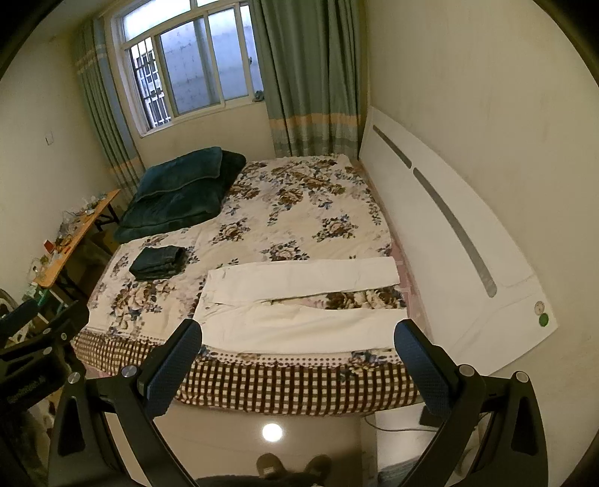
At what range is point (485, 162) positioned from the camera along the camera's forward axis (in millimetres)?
500

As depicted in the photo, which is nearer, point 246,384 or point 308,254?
point 246,384

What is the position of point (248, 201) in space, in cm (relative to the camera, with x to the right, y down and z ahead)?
(-33.0, -34.7, 151.3)

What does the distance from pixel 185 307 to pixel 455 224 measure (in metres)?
1.195

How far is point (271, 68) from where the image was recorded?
148.8cm

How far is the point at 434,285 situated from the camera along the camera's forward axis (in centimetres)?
78.2

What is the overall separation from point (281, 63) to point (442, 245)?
6.137 feet

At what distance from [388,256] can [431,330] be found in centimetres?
41.5

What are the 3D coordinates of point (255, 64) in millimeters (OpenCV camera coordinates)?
(-404, -1797, 1623)

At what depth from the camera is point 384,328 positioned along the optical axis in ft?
2.540

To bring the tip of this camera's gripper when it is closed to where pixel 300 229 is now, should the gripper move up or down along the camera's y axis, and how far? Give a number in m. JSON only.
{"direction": "up", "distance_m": 0.161}

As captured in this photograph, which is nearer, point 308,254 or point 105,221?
point 308,254

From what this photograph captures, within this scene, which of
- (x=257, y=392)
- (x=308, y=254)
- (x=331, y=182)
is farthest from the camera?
(x=331, y=182)

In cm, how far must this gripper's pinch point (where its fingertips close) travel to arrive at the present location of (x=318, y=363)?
68.0

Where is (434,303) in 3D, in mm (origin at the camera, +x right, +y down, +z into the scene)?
(532, 197, 761)

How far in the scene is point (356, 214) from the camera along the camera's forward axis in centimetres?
129.7

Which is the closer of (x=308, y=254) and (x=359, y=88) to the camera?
(x=308, y=254)

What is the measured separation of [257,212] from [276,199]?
169 millimetres

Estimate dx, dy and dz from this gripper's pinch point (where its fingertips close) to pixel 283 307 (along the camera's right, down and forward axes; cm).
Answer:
(-5.5, 17.5, 74.7)

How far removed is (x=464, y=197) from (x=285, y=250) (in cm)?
84.1

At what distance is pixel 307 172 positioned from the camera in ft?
5.649

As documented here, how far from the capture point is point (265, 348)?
2.512 feet

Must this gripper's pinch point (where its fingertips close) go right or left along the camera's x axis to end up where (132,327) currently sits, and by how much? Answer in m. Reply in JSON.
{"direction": "left", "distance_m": 0.850}

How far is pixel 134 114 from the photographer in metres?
1.743

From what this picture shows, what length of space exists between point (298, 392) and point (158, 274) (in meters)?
0.975

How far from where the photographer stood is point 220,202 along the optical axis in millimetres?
1522

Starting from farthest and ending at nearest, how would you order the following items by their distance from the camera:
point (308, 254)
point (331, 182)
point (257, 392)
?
point (331, 182) → point (308, 254) → point (257, 392)
